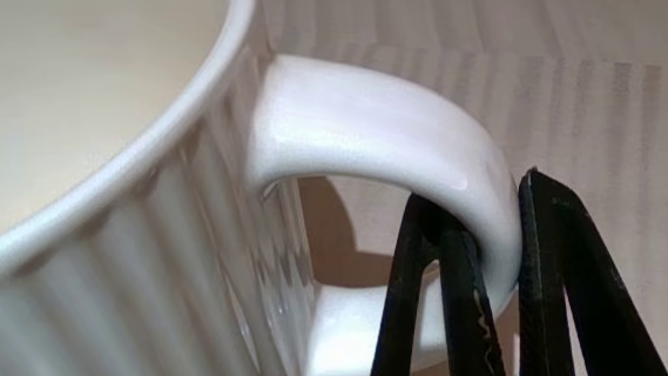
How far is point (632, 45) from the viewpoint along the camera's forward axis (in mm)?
233

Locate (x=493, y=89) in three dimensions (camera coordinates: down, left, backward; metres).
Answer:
(-0.029, -0.047, -0.222)

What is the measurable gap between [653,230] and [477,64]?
7.3cm

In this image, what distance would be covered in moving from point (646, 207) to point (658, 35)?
0.07 m

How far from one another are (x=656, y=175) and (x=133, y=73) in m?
0.14

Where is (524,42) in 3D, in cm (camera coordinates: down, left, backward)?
(-4.5, -5.9, -23.4)

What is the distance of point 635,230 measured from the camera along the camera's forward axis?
0.631 ft

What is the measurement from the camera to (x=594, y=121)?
0.705 feet

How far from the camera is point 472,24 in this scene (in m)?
0.24

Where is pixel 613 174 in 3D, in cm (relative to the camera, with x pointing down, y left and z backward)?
(-0.4, -7.7, -20.3)

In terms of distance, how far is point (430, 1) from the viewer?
0.24 m

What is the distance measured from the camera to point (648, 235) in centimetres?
19.1

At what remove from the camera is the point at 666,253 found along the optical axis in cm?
18.8

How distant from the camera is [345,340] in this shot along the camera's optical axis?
12.0 centimetres

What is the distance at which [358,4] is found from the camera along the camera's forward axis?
24.3 cm

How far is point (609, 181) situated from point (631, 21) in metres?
0.07
